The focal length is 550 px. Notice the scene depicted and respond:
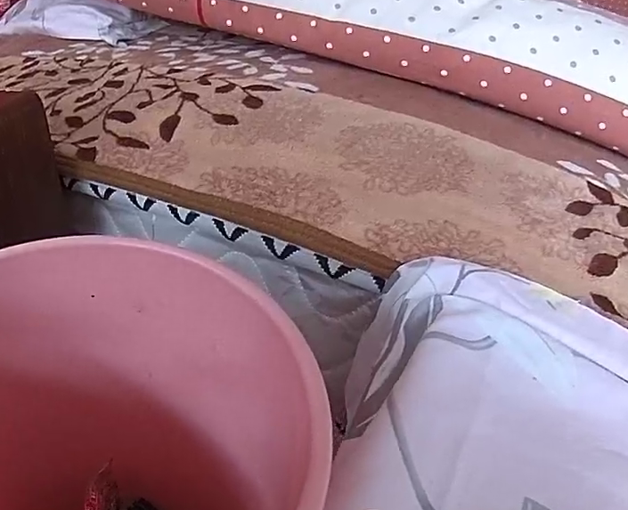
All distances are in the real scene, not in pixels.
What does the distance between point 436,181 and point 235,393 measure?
0.212 metres

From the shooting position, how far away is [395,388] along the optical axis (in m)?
0.239

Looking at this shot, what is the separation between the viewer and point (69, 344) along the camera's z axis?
27.2 cm

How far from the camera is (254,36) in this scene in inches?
22.18

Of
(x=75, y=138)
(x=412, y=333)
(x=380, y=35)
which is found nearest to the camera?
(x=412, y=333)

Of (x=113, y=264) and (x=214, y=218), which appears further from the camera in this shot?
(x=214, y=218)

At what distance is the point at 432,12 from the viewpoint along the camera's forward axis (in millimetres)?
482

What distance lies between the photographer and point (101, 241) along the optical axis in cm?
25.1

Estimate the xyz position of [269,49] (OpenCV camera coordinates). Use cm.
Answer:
(-4.1, -23.6, 59.3)

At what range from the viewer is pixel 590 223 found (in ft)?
1.180

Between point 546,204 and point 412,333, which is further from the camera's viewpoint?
point 546,204

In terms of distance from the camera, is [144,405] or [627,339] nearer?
[627,339]

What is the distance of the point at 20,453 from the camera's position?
0.276m

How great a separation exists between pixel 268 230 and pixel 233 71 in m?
0.232

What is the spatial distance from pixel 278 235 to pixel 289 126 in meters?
0.113

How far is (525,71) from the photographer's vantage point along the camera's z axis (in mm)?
459

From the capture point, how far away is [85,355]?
0.278 meters

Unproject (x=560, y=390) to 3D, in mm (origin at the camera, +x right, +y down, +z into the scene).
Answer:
(122, 58, 243)

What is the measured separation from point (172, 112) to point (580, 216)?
326 millimetres

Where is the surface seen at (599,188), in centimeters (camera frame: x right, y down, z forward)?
(22.9, -6.5, 39.7)

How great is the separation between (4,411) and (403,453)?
217 millimetres

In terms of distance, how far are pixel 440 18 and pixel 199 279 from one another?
0.379 meters

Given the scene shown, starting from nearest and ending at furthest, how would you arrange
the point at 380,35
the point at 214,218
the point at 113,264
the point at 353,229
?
the point at 113,264
the point at 353,229
the point at 214,218
the point at 380,35
